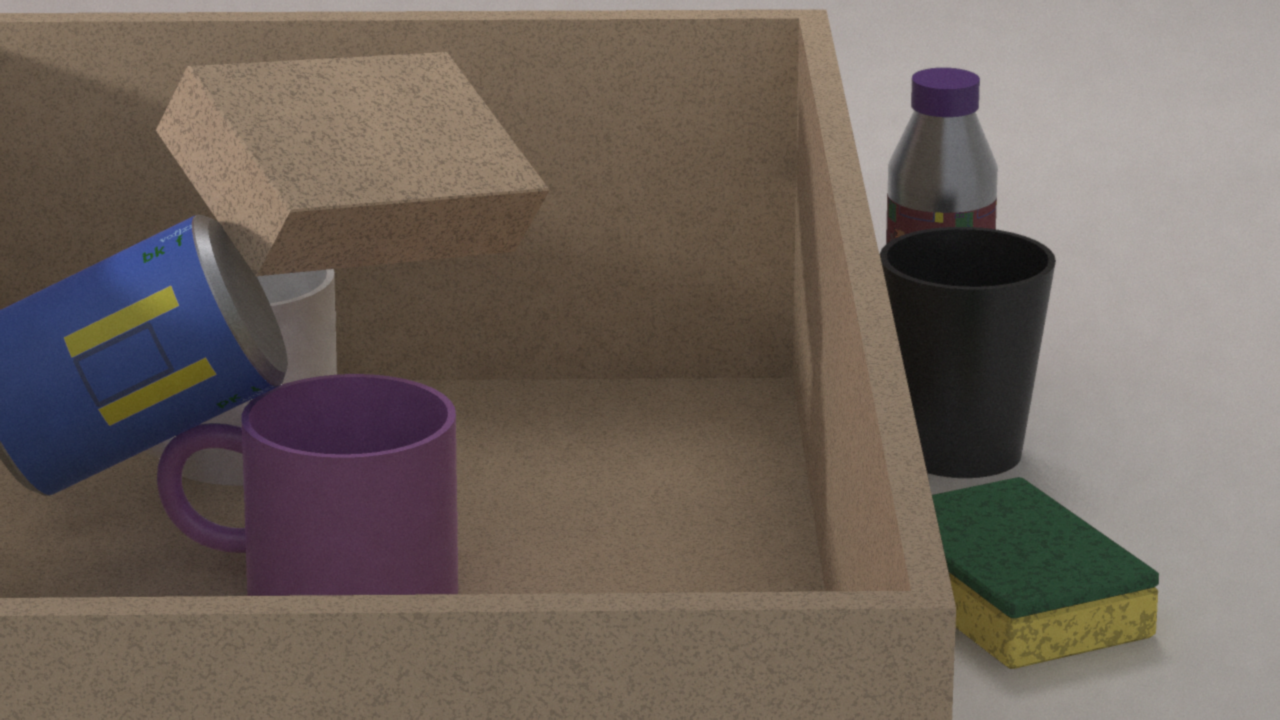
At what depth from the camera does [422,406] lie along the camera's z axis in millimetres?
1712

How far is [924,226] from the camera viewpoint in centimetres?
189.9

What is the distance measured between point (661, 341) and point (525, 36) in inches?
6.05

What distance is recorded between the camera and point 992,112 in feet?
7.431

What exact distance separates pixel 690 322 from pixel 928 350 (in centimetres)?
14.6

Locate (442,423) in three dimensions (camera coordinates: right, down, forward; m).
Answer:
(-0.078, 0.025, 1.702)

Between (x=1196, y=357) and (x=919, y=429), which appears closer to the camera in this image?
(x=919, y=429)

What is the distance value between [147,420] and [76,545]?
10.6cm

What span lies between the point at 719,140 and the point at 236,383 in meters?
0.302

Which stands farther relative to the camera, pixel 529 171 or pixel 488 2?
pixel 488 2

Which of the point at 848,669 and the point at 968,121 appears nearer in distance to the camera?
the point at 848,669

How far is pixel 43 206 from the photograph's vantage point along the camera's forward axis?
74.01 inches

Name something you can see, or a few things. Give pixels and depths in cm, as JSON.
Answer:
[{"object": "cup", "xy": [969, 340], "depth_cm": 179.2}, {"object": "sponge", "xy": [1039, 576], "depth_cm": 166.9}]

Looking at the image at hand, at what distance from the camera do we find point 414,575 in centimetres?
167.5

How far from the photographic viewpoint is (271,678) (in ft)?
4.318

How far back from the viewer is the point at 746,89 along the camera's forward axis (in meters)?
1.868

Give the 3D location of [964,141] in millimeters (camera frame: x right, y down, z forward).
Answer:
(142, -96, 1892)

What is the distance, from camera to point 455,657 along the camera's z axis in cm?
131.5
